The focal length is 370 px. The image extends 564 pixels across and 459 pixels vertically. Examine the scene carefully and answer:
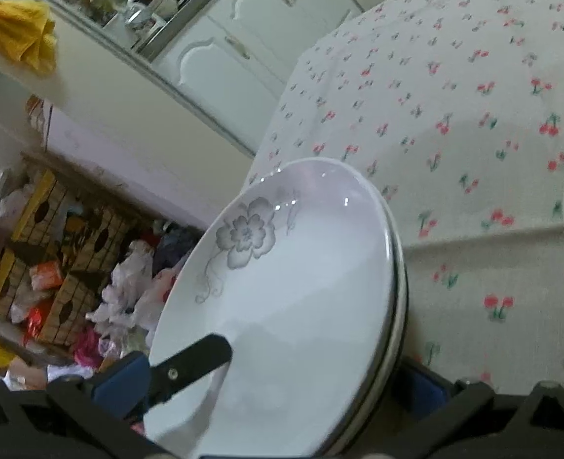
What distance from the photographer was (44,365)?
1077mm

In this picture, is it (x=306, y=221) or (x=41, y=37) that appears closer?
(x=306, y=221)

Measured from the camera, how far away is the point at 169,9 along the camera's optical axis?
3.432ft

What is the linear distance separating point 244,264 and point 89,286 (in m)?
1.13

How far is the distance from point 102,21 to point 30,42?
33.9cm

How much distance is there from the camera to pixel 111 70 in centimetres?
73.9

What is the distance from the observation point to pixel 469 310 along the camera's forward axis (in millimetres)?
135

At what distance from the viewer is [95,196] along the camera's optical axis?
118.0cm

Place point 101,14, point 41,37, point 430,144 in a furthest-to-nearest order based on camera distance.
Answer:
1. point 101,14
2. point 41,37
3. point 430,144

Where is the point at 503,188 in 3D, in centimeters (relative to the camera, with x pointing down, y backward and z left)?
(-2.2, -15.3, -10.4)

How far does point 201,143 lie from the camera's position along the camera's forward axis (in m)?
0.89

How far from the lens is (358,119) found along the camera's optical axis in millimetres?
276

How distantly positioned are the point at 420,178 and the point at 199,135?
77.2 cm

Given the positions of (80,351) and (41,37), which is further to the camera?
(80,351)

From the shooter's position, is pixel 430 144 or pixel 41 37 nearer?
pixel 430 144

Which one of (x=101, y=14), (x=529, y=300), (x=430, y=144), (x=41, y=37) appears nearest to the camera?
(x=529, y=300)

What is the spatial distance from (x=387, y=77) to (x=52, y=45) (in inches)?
28.35

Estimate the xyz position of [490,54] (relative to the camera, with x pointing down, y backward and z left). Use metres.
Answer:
(-0.124, -0.206, -0.142)

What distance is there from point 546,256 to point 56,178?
4.372 ft

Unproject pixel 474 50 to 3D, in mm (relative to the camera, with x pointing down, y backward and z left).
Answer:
(-133, -221, -138)

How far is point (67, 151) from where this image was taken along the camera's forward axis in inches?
39.43

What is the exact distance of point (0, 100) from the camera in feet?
3.36

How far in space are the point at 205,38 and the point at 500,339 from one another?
1.27 meters
